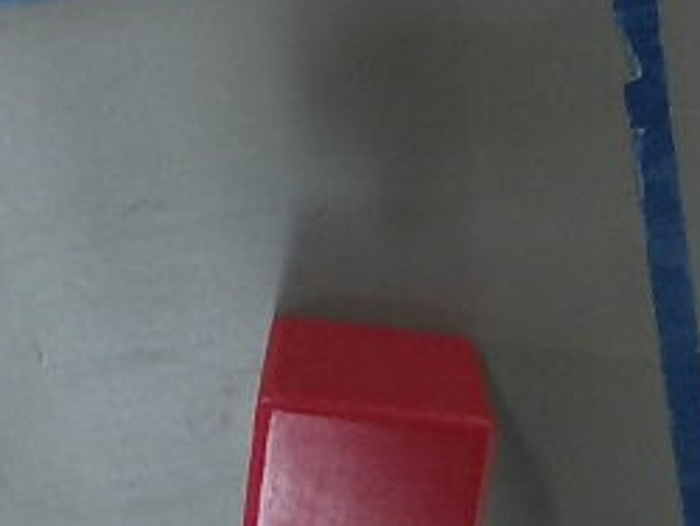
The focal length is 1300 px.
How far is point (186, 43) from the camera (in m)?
0.288
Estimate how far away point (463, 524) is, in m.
0.267
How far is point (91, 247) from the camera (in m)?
0.301
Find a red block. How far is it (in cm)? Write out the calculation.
Location: (376, 423)
Opposite edges: (253, 460), (484, 486)
Size in pixels = sqrt((484 - 253)^2 + (486 - 460)^2) = 232 px
Physical size ≈ 4.7 cm
Distance from the camera = focal length * physical size / size in pixels = 1300 * 4.7 / 232 = 26.3 cm
